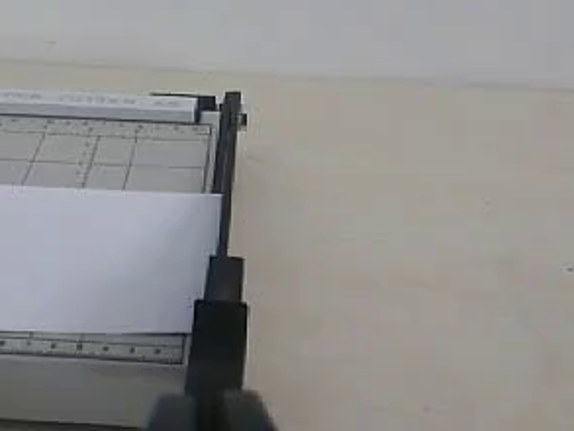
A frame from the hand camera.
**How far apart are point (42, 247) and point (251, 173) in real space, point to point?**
About 175 mm.

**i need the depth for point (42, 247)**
About 418 mm.

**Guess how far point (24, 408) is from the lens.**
About 371 mm.

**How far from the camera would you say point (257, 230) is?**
About 513 mm.

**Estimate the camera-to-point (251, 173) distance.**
About 565 mm.

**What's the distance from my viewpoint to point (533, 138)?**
About 623 mm.

